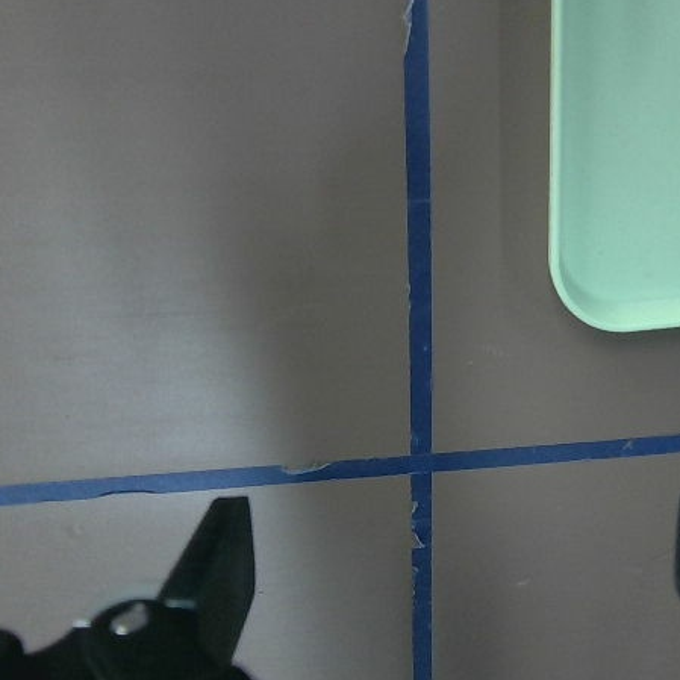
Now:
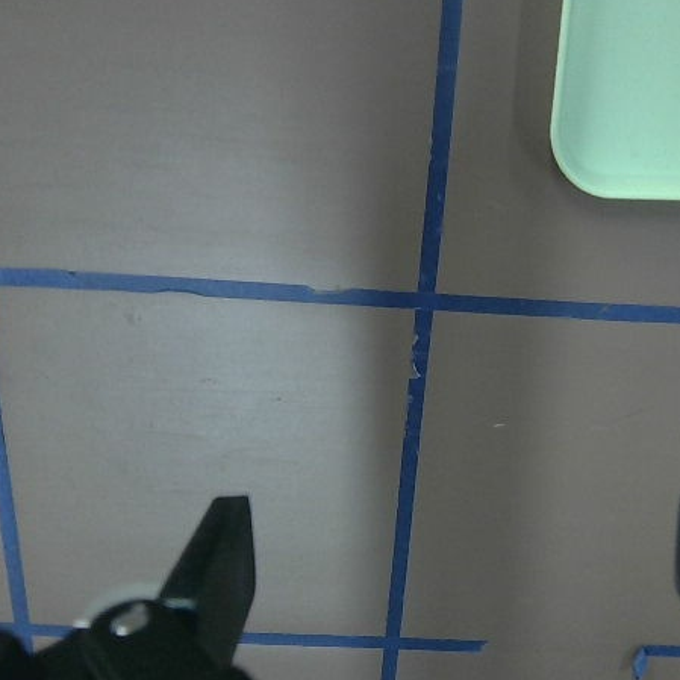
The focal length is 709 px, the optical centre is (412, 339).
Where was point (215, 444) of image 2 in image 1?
hidden
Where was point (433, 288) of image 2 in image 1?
[429, 448]
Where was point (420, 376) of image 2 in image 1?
[423, 545]
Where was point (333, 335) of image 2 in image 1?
[317, 515]
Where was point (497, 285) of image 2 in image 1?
[503, 435]
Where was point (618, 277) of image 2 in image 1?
[640, 409]
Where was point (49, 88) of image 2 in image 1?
out of view
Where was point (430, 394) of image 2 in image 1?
[438, 563]
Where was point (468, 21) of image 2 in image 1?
[439, 149]
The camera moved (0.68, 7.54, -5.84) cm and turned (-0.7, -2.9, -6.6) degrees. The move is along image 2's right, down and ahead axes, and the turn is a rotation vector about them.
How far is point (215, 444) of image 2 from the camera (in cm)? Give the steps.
Same point in image 1: hidden, so can't triangulate
Depth ≈ 40.7 cm
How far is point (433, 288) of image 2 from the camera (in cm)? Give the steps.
Same point in image 1: (429, 448)
Lens distortion: small
Without the rotation = (429, 448) rotated by (0.7, 2.9, 6.6) degrees = (453, 443)
Disparity in y = 443 - 288 = 155 px
Pixels from centre = 443 - 339 = 104 px
Depth = (focal length * move down - pixels from centre * move ahead) / disparity = (709 * 7.54 - 104 * (-5.84)) / 155 = (5345.86 - (-607.36)) / 155 = 5953.22 / 155 = 38.4 cm
